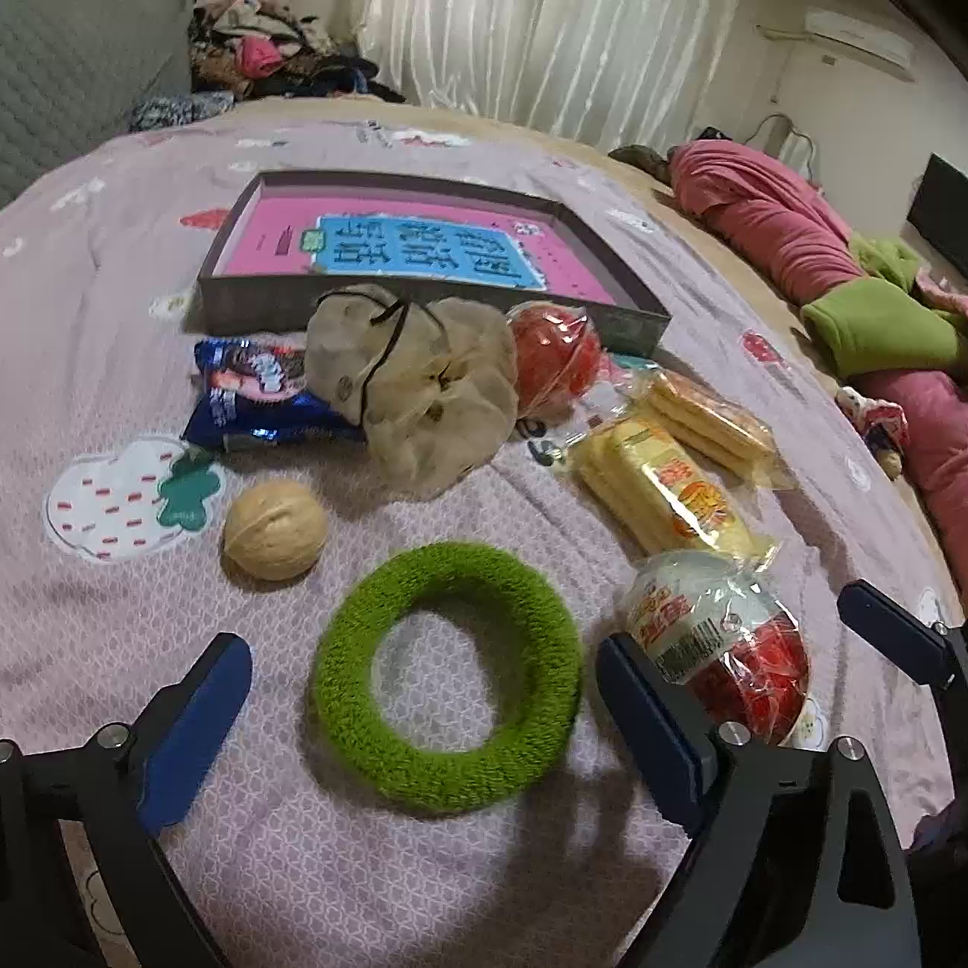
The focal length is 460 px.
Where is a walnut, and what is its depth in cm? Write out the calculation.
Position in the image: (275, 529)
Edge pixels: (252, 575), (299, 482)
Size in pixels = √((299 − 252)² + (575 − 482)²) = 104 px
Actual size ≈ 3.3 cm
Distance = focal length × actual size ÷ size in pixels = 460 × 3.3 ÷ 104 = 14.6 cm
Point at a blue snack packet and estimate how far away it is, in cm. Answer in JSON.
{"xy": [253, 395], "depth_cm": 15.8}
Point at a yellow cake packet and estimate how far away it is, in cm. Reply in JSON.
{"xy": [666, 496], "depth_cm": 15.8}
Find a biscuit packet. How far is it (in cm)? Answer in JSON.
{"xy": [707, 421], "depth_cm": 20.2}
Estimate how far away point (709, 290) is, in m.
0.410
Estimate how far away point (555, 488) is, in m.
0.184
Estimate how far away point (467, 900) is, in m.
0.089
